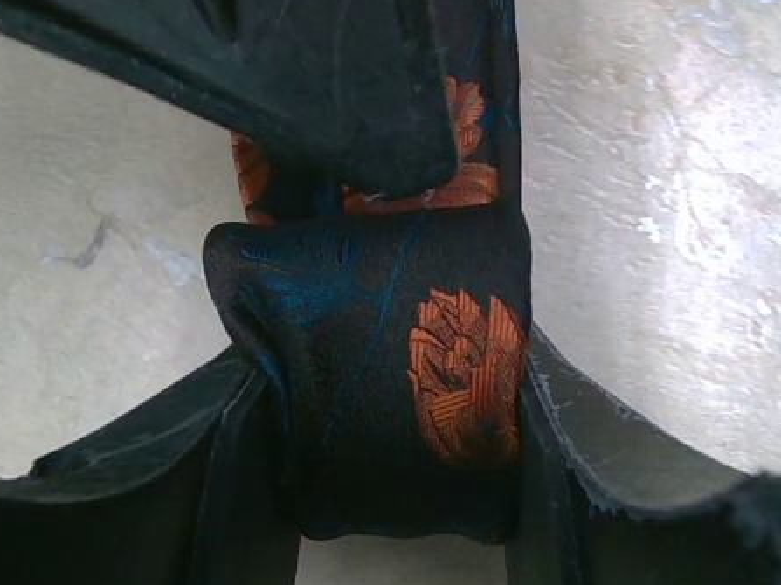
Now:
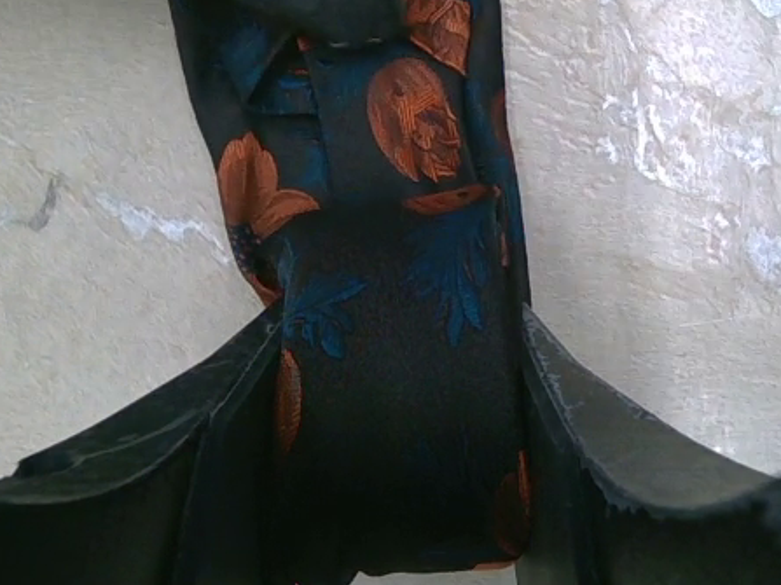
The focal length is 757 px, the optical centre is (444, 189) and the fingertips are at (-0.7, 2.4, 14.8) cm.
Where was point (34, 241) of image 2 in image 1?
[77, 279]
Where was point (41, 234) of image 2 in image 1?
[84, 273]
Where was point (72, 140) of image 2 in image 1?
[128, 184]
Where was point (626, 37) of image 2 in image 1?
[670, 123]
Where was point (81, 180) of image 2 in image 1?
[131, 223]
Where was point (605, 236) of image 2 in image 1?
[644, 315]
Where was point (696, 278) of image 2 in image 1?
[737, 364]
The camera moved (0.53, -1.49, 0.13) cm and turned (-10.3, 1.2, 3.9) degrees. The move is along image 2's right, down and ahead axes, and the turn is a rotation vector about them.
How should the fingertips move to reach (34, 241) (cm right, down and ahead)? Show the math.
Match in image 1: (77, 279)
Lens distortion: small
Without the rotation = (77, 279) rotated by (10.3, -1.2, -3.9) degrees = (63, 168)
Disparity in y = 168 - 241 = -73 px
Pixels from centre = 168 - 189 = -21 px
Depth = (focal length × move down - pixels from centre × move ahead) / disparity = (757 × (-1.49) - (-21) × 0.13) / (-73) = (-1127.93 - (-2.73)) / (-73) = -1125.2 / (-73) = 15.4 cm
Right of the camera = (x - centre x) × depth / focal length = (34 - 444) × 15.4 / 757 = -8.3 cm
Down from the camera = (y - centre y) × depth / focal length = (241 - 189) × 15.4 / 757 = 1.1 cm
From the fingertips = (right, down, depth) - fingertips = (-8.3, 1.1, 15.4) - (-0.7, 2.4, 14.8) = (-7.6, -1.3, 0.6) cm
Would closing now pinch that exact spot? no
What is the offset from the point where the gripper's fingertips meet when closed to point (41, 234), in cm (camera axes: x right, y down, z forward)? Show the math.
Match in image 1: (84, 273)
Lens distortion: small
Without the rotation = (84, 273) rotated by (10.3, -1.2, -3.9) degrees = (69, 162)
Disparity in y = 162 - 234 = -72 px
Pixels from centre = 162 - 189 = -27 px
Depth = (focal length × move down - pixels from centre × move ahead) / disparity = (757 × (-1.49) - (-27) × 0.13) / (-72) = (-1127.93 - (-3.51)) / (-72) = -1124.42 / (-72) = 15.6 cm
Right of the camera = (x - centre x) × depth / focal length = (41 - 444) × 15.6 / 757 = -8.3 cm
Down from the camera = (y - centre y) × depth / focal length = (234 - 189) × 15.6 / 757 = 0.9 cm
From the fingertips = (right, down, depth) - fingertips = (-8.3, 0.9, 15.6) - (-0.7, 2.4, 14.8) = (-7.6, -1.5, 0.8) cm
Would closing now pinch that exact spot? no
